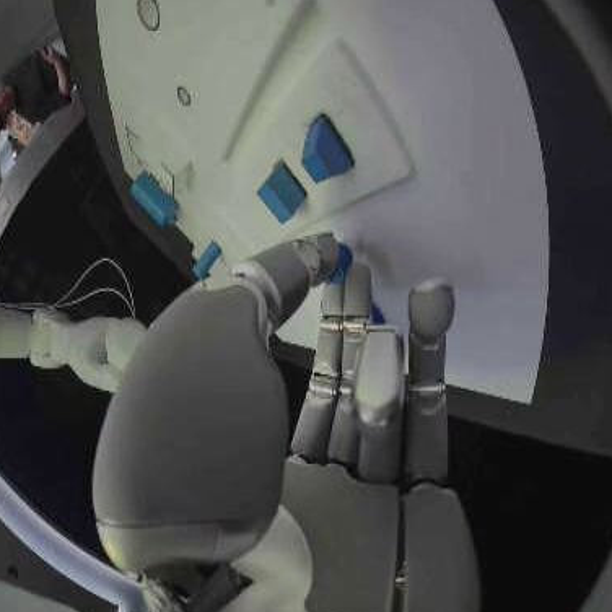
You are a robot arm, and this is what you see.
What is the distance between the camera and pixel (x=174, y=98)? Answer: about 4.3 inches
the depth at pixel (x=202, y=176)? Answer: about 6.8 inches
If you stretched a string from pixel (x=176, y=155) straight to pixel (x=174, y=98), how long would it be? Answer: about 2.2 inches
